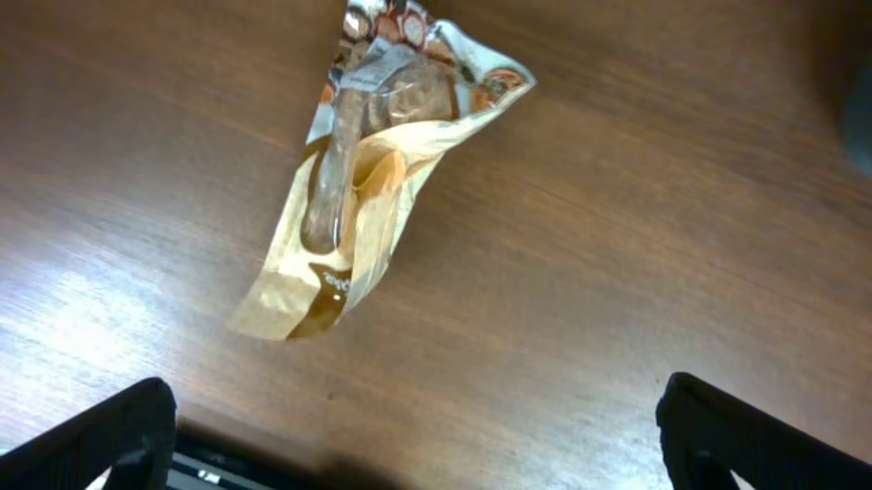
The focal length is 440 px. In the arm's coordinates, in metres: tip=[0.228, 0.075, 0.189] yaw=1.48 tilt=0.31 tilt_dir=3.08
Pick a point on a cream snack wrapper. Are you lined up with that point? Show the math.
Cream snack wrapper: pixel (423, 86)
Going straight down, the gripper lands at: (439, 252)
Gap right in the image ≈ -0.009 m
Gap up in the image ≈ 0.095 m
Image right, in the arm's axes = (cos(yaw), sin(yaw)) = (cos(1.48), sin(1.48)) = (0.091, 0.996)
Image up, in the arm's axes = (-sin(yaw), cos(yaw)) = (-0.996, 0.091)
Move = gap right × image right + gap up × image up = -0.009 × (0.091, 0.996) + 0.095 × (-0.996, 0.091) = (-0.095, 0.000) m
Target = tip + move = (0.228, 0.075) + (-0.095, 0.000) = (0.133, 0.075) m
Distance to move = √((-0.095)² + 0.000²) = 0.095 m
Lined up (within 0.02 m)? 0.095 ≥ 0.02, so no
